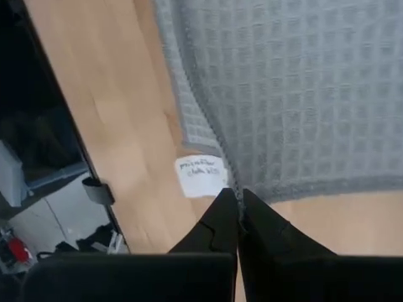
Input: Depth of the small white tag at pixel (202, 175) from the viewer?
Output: Approximately 215 millimetres.
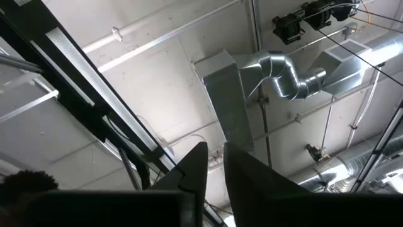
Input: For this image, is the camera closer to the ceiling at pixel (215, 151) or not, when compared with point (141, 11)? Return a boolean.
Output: False
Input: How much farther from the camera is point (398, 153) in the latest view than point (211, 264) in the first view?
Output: 2708 millimetres.
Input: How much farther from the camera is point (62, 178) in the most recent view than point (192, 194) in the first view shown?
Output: 2067 millimetres.
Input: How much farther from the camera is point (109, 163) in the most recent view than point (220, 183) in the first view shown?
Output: 2144 millimetres.
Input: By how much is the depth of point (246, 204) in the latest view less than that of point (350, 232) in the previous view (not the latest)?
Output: 80 millimetres.
